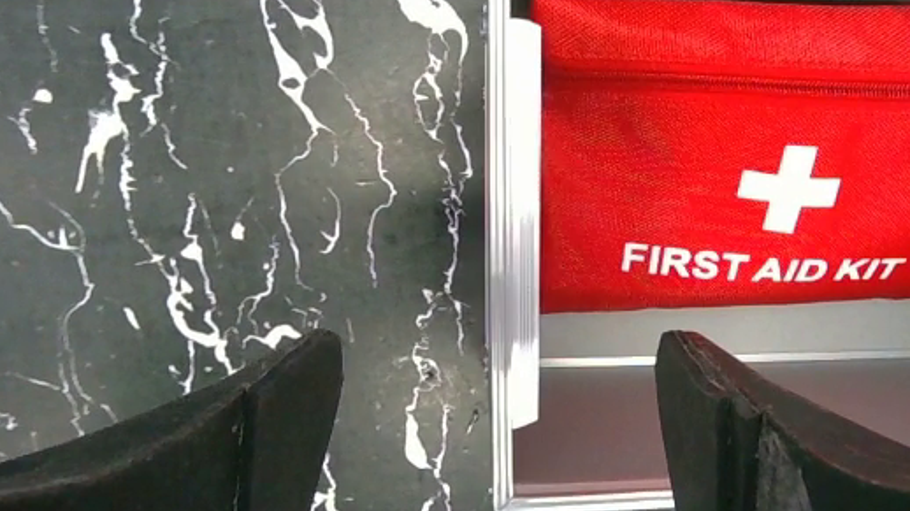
### Left or right: where is the red pouch relative to the jaws?
right

### What is the depth gap between the gripper fingertips and the red pouch, along the approach direction only? Report lengths in millimeters. Digits only.
107

